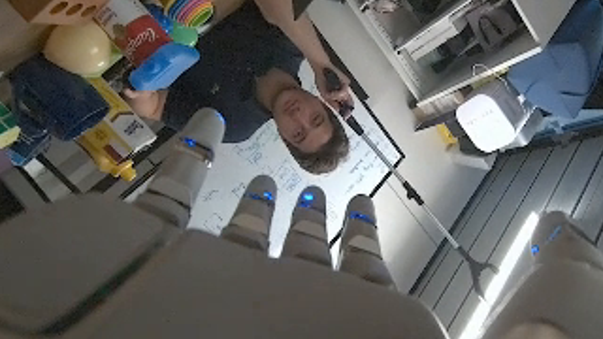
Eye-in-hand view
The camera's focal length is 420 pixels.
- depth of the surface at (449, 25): 1740 mm.
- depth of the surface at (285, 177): 1863 mm.
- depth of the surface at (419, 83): 2047 mm.
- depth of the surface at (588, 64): 1287 mm.
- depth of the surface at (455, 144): 2196 mm.
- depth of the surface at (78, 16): 562 mm.
